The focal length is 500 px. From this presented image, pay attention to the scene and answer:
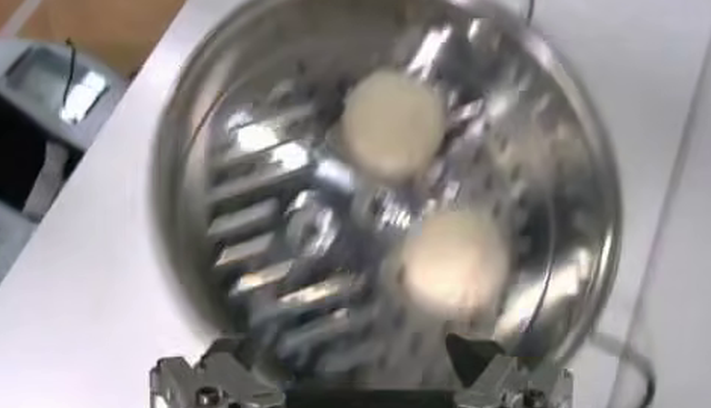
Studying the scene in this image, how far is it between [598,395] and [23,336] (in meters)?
0.567

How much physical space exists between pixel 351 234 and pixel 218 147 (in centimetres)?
11.8

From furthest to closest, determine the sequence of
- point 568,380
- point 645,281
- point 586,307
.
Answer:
point 645,281
point 586,307
point 568,380

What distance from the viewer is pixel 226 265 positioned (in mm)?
349

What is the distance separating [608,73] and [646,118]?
7.2 centimetres

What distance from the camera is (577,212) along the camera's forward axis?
343 millimetres

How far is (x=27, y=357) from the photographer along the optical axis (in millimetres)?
431

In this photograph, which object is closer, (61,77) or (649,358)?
(649,358)

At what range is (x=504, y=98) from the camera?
0.399 metres

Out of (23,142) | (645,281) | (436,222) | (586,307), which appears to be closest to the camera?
(586,307)

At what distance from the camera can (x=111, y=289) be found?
46.2cm

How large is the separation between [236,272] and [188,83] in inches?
5.21

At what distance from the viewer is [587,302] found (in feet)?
1.000

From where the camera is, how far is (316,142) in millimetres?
386

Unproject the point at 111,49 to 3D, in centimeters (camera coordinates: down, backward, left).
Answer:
(-41.4, -130.6, 65.5)

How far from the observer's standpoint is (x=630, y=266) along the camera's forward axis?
564 mm

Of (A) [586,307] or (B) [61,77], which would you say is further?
(B) [61,77]

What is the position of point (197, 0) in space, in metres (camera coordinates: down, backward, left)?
(-0.233, -0.567, 0.182)

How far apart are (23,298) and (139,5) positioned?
1144mm

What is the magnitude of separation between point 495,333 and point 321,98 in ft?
0.714

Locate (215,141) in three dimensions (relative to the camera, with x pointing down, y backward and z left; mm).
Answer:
(-46, -364, 104)

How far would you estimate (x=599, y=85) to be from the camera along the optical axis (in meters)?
0.623

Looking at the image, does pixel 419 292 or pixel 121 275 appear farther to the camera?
pixel 121 275
